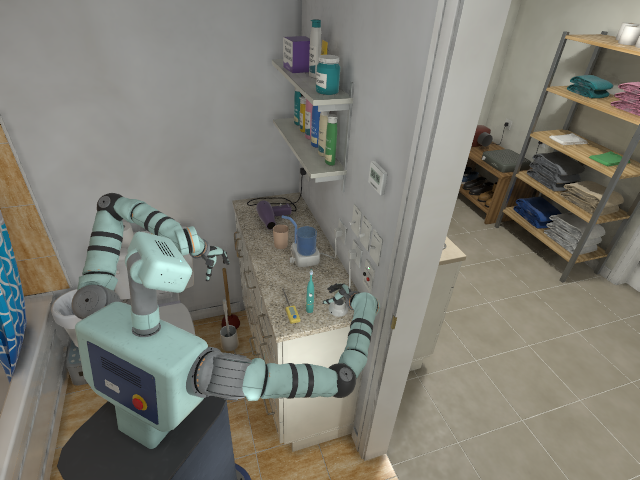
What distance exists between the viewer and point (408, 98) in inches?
43.21

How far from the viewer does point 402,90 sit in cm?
112.0

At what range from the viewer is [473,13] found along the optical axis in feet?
2.826

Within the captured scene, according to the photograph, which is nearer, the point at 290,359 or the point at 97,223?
the point at 97,223

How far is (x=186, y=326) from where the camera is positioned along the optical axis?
2.040m

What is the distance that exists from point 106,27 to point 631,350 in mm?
3397

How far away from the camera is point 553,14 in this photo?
3.275m

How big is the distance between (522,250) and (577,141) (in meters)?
0.947

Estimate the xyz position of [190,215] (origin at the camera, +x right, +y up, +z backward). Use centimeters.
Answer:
(-70.9, 13.4, -221.6)

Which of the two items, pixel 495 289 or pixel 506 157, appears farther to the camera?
pixel 506 157

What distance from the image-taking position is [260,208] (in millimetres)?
2042

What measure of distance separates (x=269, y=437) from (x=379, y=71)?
1.758 m

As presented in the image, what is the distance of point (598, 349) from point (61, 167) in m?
3.233

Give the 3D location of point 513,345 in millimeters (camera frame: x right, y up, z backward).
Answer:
(1237, -674, -2589)

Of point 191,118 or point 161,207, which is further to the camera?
point 161,207

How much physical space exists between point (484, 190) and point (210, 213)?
2812 mm

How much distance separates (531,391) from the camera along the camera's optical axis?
2.318 meters

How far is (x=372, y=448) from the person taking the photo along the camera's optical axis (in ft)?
6.267

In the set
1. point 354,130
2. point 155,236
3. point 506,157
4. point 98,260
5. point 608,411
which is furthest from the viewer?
point 506,157

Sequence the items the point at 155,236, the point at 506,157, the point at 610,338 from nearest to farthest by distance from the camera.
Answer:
the point at 155,236 → the point at 610,338 → the point at 506,157

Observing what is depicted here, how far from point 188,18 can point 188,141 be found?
1.768ft

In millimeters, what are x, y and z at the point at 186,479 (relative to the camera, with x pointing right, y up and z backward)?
(-382, -685, -1158)

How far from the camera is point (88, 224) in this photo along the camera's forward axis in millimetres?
2060
